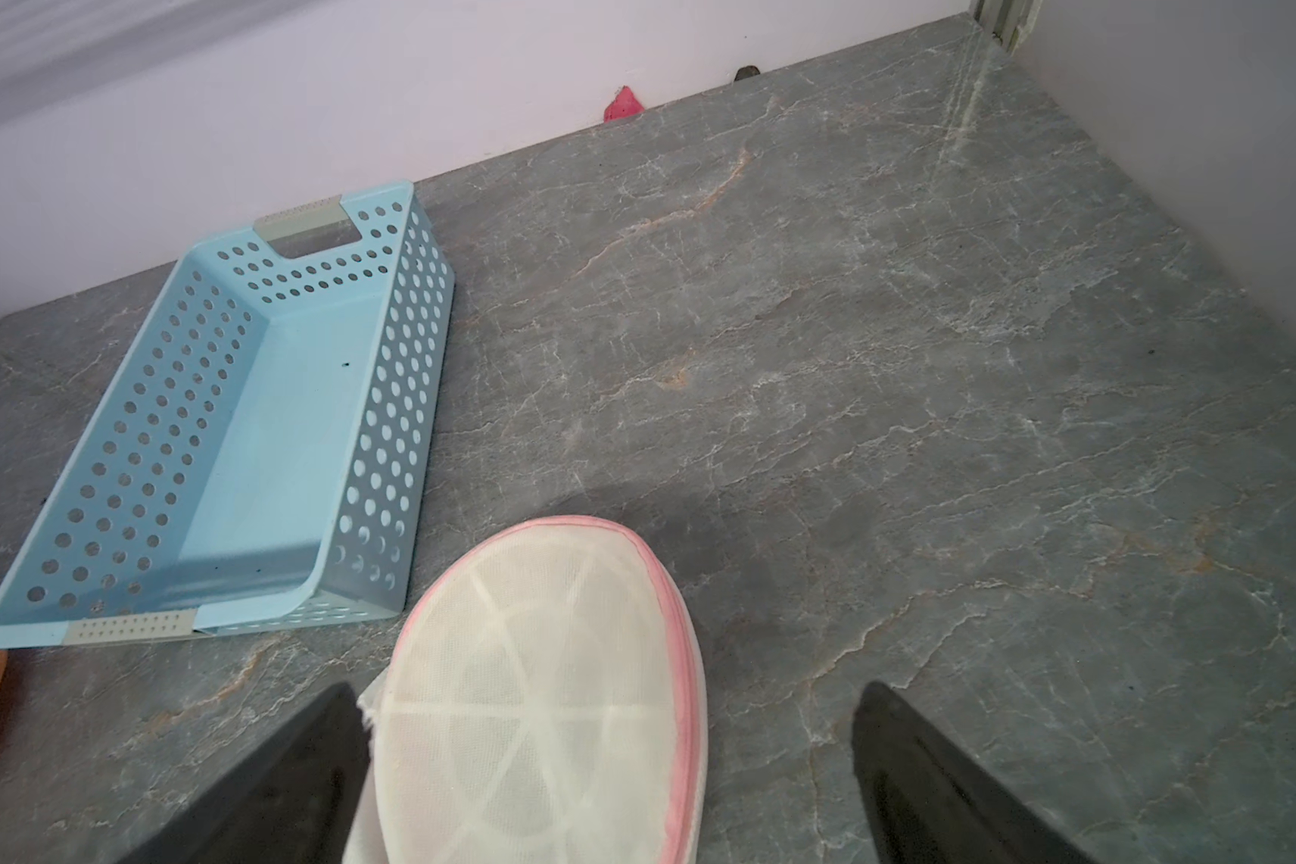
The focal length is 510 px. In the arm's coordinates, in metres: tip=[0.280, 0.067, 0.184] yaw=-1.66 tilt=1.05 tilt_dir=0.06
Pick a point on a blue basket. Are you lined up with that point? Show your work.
Blue basket: at (375, 471)
Spot straight below the gripper: (678, 747)
Gap right in the picture ≈ -0.164 m
Gap up in the picture ≈ 0.127 m
Picture right, in the arm's axes = (cos(yaw), sin(yaw)) = (cos(-1.66), sin(-1.66)) = (-0.089, -0.996)
Picture up, in the arm's axes = (-sin(yaw), cos(yaw)) = (0.996, -0.089)
Move = gap right × picture right + gap up × picture up = -0.164 × (-0.089, -0.996) + 0.127 × (0.996, -0.089) = (0.141, 0.152) m
Target = tip + move = (0.280, 0.067) + (0.141, 0.152) = (0.421, 0.219) m
Length of the move = √(0.141² + 0.152²) = 0.207 m
Lined up (within 0.02 m)? 0.207 ≥ 0.02, so no
